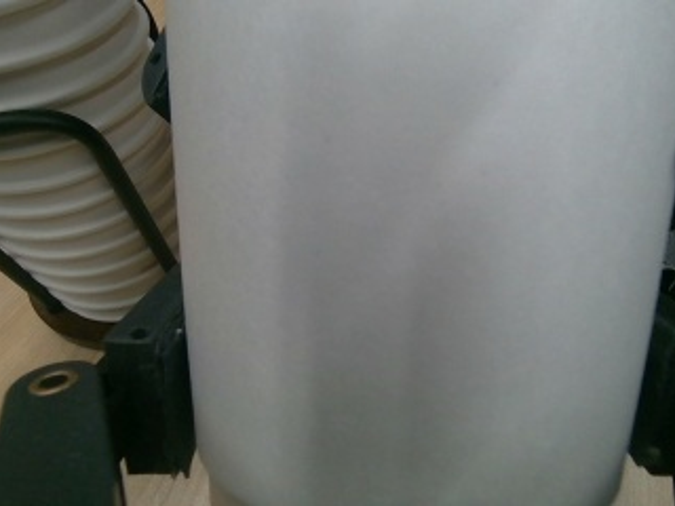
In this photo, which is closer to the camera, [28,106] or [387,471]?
[387,471]

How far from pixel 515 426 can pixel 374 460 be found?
0.060 feet

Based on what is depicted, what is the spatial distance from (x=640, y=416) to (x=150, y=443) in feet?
0.256

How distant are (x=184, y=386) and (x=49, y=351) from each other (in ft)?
0.624

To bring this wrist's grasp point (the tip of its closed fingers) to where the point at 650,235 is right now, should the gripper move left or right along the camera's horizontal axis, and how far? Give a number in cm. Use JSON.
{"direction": "right", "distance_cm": 2.9}

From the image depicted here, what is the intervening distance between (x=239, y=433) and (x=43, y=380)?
0.098 feet

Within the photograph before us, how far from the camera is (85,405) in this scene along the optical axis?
0.061 meters

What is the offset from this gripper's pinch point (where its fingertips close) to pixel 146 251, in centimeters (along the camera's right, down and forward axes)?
(-9.1, -0.8, 8.0)

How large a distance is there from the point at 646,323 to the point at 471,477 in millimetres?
33

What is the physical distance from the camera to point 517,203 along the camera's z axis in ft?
0.164

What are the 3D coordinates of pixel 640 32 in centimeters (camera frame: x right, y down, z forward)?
(3.2, -2.4, 4.8)

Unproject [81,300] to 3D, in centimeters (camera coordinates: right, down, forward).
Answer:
(-11.5, 2.1, 20.6)

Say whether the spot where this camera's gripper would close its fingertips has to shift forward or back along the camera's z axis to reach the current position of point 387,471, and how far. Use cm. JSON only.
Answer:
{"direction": "back", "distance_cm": 5.5}

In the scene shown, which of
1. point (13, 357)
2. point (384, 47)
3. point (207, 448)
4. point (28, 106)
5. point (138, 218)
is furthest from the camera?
point (13, 357)

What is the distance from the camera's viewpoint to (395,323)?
0.177 ft

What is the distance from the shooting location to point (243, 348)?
0.198 ft

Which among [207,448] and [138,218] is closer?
[207,448]

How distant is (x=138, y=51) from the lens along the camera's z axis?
0.488 feet

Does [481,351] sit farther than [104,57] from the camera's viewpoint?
No

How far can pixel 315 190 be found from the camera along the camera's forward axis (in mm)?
52

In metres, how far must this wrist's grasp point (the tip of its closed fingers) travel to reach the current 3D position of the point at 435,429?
0.059

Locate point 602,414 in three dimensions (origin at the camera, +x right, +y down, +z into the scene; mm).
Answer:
(36, 22, 61)

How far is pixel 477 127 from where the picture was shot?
48mm

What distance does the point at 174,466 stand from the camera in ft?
0.241

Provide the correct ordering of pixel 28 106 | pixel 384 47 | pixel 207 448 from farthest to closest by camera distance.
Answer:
pixel 28 106, pixel 207 448, pixel 384 47

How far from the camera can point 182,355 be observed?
0.073m

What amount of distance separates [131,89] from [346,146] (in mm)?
130
